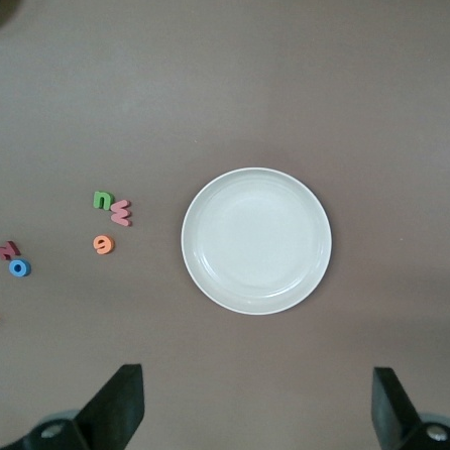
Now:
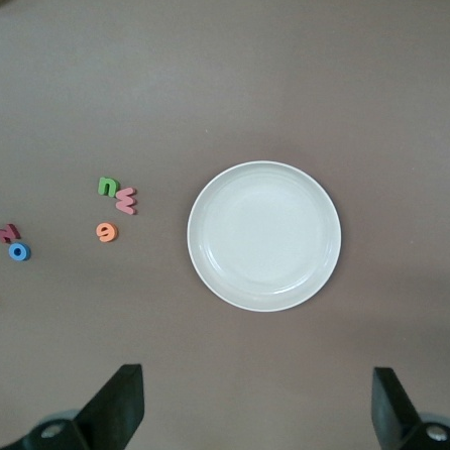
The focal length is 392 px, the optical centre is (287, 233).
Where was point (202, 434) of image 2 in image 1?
[206, 440]
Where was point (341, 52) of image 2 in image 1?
[322, 59]
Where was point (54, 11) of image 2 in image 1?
[44, 34]
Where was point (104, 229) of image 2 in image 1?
[101, 242]
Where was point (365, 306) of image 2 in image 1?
[360, 305]
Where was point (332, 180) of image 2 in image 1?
[320, 183]
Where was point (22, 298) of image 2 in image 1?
[24, 313]
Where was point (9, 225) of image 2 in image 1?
[9, 242]
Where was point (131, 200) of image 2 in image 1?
[126, 212]
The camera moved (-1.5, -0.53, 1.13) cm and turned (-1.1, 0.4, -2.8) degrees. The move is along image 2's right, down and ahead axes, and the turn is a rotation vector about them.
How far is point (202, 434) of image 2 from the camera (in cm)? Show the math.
In image 1: (206, 440)
Lens distortion: small
With the camera's turn undone = (206, 440) rotated by (1.1, -0.4, 2.8) degrees = (194, 427)
Shift in x = 194 - 202 = -8 px, too small to triangulate
Depth by eye ≈ 59.2 cm
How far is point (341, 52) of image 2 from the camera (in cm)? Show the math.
In image 1: (322, 59)
Lens distortion: small
With the camera's turn undone = (322, 59) rotated by (1.1, -0.4, 2.8) degrees = (328, 52)
Shift in x = 328 - 341 = -13 px
Pixels from centre = 328 - 287 = 41 px
Depth = (focal length * move right - pixels from centre * move ahead) / shift = (392 * (-1.5) - 41 * 1.13) / (-13) = (-588 - 46.33) / (-13) = -634.33 / (-13) = 48.8 cm
